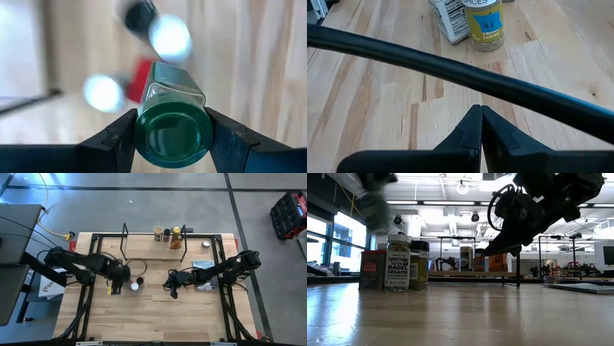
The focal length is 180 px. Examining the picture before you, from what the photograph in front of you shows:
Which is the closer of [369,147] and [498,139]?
[498,139]

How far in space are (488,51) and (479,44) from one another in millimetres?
16

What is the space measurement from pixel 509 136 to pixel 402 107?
17.6cm

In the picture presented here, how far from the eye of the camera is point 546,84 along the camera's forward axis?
0.190m

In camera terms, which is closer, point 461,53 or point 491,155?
point 491,155

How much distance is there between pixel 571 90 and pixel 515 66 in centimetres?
6.5

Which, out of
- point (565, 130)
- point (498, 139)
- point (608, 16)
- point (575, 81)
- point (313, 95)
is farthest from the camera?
point (313, 95)

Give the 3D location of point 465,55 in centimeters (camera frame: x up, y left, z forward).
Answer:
(4.2, -0.8, 24.0)

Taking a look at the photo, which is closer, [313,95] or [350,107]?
[350,107]

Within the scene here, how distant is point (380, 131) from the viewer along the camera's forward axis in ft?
0.680

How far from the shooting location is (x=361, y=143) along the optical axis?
8.03 inches

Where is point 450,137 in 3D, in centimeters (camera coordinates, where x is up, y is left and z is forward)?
(-1.9, 0.4, 6.6)

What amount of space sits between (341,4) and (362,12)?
0.102 meters

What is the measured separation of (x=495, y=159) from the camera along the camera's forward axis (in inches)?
2.84

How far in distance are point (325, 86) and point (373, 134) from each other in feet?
0.443

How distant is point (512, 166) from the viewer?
5.5 cm

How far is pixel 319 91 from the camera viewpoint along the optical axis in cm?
26.9

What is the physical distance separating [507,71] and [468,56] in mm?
58

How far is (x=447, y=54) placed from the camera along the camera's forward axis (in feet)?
0.814

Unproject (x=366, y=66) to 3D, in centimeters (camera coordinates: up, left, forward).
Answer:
(3.1, 14.6, 27.6)

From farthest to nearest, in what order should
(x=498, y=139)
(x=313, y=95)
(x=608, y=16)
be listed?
(x=313, y=95), (x=608, y=16), (x=498, y=139)

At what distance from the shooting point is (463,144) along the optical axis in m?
0.061

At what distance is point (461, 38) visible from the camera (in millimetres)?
249
